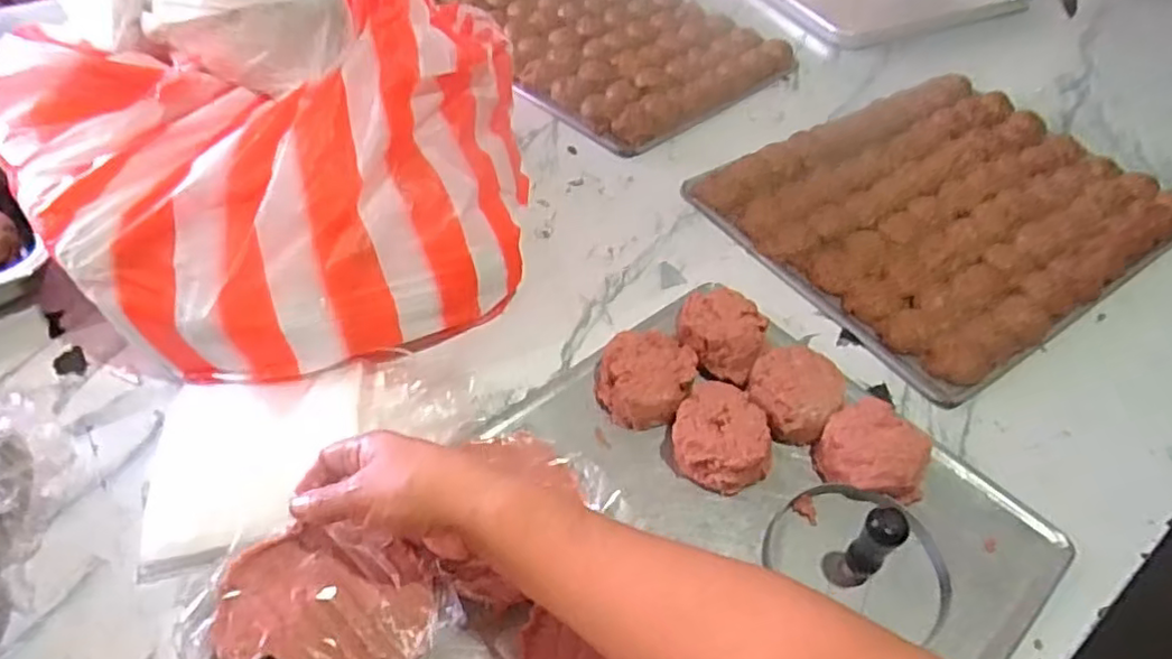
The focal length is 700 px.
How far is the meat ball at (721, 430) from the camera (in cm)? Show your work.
Edges: (721, 381), (721, 494)
Real size ≈ 7.9 cm
Apparent size = 494 - 381 = 113 px
Distance from the camera = focal length × real size / apparent size = 700 × 7.9 / 113 = 48.9 cm
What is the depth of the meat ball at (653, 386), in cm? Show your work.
Edges: (596, 374), (698, 374)
Real size ≈ 7.7 cm
Apparent size = 698 - 596 = 102 px
Distance from the camera = focal length × real size / apparent size = 700 × 7.7 / 102 = 52.8 cm
